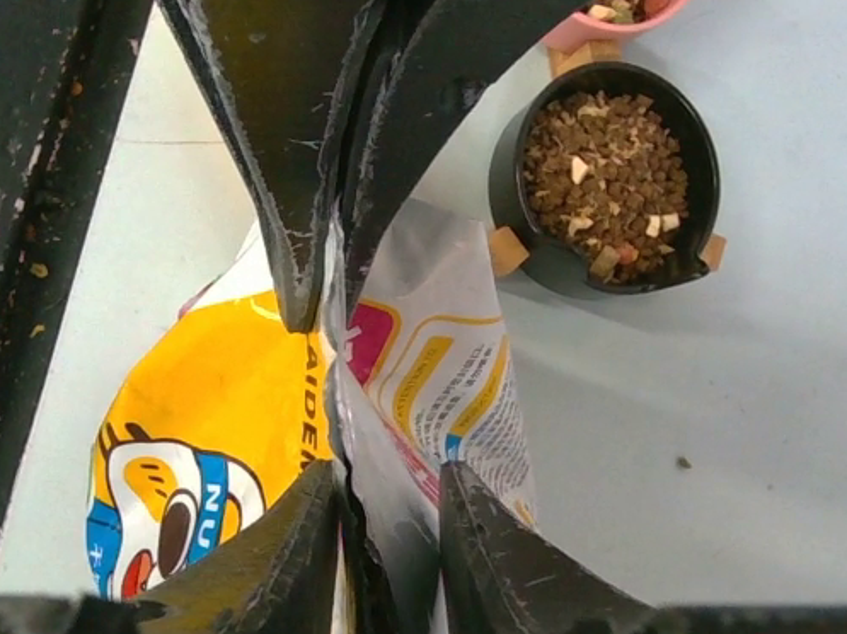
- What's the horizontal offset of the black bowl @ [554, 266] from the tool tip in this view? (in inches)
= right: 3.5
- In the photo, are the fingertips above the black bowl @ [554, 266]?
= no
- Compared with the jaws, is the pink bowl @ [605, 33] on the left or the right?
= right
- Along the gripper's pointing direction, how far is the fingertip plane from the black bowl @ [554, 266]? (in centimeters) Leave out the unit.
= 22.5
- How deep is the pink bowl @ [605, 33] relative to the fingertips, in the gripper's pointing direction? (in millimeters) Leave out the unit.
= 324
